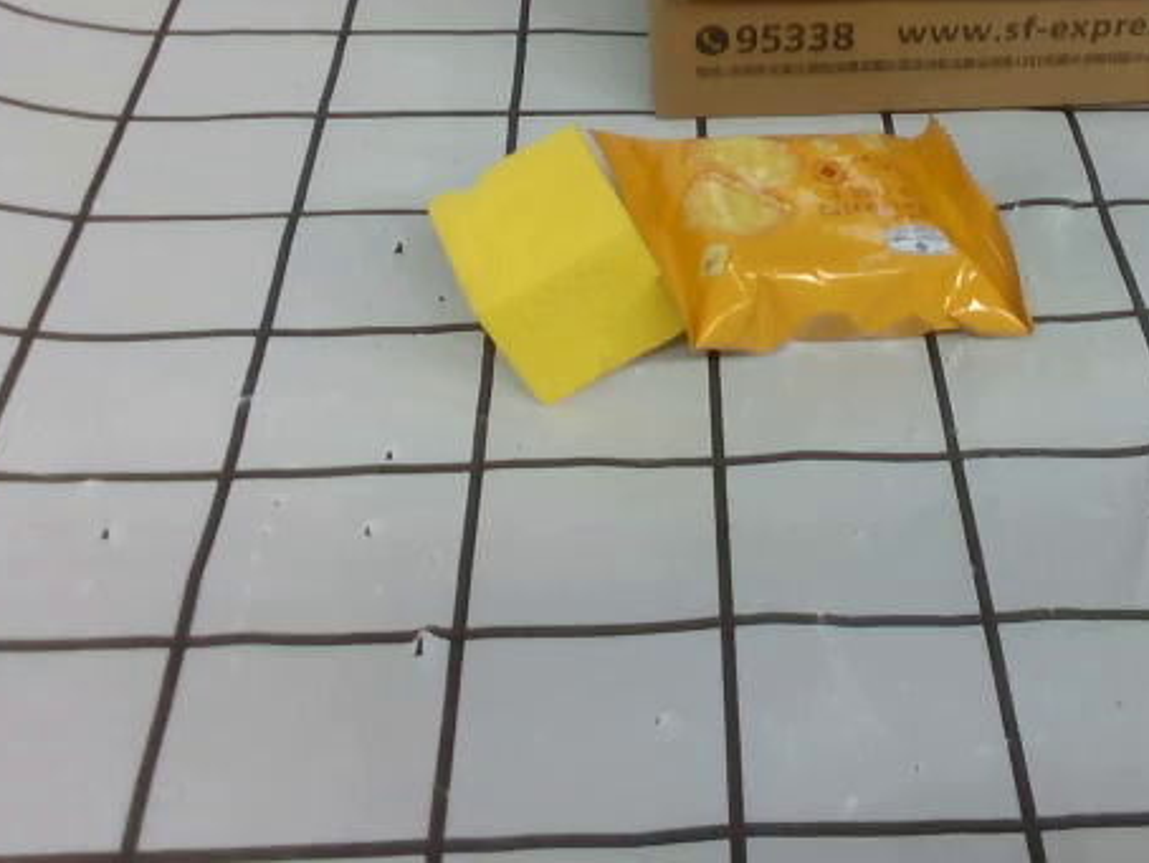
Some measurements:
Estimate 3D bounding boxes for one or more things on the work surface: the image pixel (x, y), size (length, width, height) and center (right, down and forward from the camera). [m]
1. yellow cube: [545, 254], [0.041, 0.040, 0.038], [-0.005, -0.031, 0.327] m

